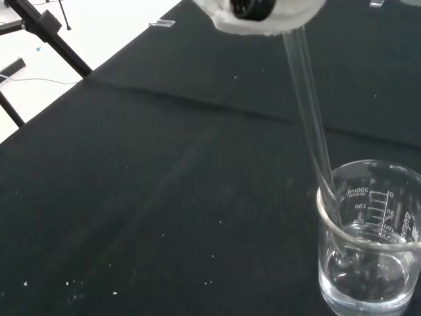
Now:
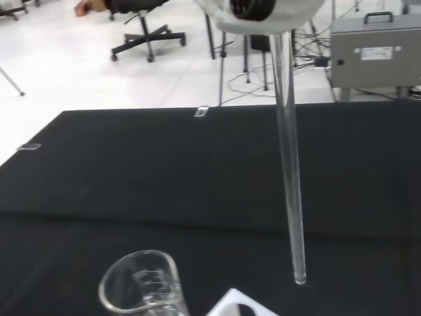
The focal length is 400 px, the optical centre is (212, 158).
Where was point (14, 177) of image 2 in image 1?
[150, 54]
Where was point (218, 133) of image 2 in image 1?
[409, 28]
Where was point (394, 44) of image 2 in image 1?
out of view
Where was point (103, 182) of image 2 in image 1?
[256, 71]
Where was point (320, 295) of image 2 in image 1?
out of view
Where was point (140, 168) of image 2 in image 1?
[302, 61]
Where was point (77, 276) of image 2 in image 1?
[234, 177]
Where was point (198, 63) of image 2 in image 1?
out of view
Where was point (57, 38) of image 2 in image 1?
out of view
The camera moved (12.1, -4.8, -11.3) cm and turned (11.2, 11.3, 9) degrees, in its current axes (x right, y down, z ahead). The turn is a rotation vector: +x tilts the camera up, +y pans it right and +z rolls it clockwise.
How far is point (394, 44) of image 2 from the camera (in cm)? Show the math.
Same point in image 1: out of view, so can't triangulate
Depth by eye ≈ 195.1 cm
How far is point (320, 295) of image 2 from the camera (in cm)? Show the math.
Same point in image 1: out of view, so can't triangulate
Depth by eye ≈ 43.0 cm
